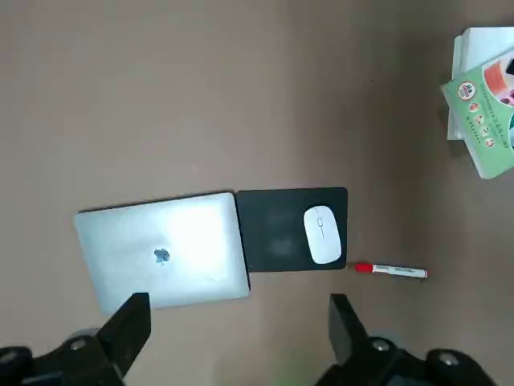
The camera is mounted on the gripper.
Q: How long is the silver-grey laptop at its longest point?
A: Looks like 30.3 cm.
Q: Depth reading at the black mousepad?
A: Its depth is about 59.8 cm.
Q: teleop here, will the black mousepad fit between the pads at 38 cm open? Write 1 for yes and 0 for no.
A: 1
